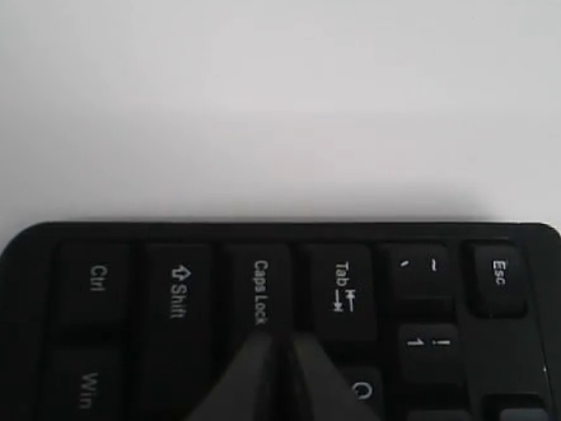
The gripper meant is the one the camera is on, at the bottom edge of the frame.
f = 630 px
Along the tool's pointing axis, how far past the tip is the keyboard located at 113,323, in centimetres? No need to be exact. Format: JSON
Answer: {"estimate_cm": 2}
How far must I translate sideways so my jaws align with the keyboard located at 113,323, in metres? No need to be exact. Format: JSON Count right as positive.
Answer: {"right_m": -0.04}
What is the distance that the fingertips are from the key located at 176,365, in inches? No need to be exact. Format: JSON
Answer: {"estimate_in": 1}
